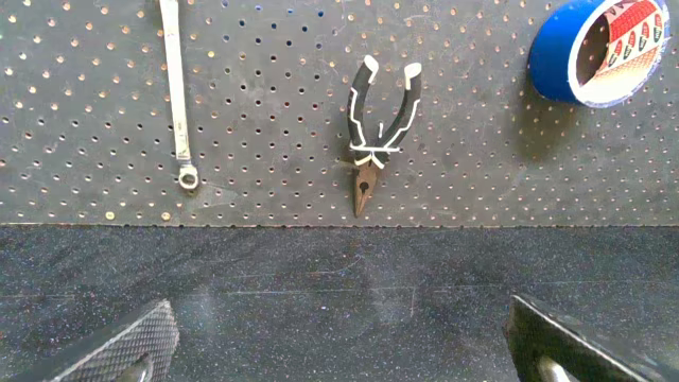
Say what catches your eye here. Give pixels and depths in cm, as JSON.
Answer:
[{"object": "blue tape roll", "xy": [594, 48], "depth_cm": 32.9}, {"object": "wrench", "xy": [176, 96], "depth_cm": 29.6}]

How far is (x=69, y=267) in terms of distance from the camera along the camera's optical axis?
292 millimetres

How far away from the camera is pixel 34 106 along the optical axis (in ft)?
0.943

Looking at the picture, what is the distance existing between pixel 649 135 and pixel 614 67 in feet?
0.414

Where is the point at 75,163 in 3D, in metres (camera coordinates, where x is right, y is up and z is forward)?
(-0.235, 0.026, 0.313)

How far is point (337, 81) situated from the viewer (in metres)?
0.313

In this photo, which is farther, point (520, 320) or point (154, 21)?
point (154, 21)

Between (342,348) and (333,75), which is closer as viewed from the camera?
(342,348)

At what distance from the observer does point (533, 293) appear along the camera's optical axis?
1.059ft

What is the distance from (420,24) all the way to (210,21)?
0.583 feet

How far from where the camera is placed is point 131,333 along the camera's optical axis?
0.077 m

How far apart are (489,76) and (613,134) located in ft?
0.575

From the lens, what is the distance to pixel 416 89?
287mm

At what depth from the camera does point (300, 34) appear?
29.2 centimetres

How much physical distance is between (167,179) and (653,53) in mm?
452

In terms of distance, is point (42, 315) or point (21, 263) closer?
point (42, 315)

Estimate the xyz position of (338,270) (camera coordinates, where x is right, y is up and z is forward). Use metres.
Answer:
(0.006, -0.074, 0.325)

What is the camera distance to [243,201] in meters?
0.353
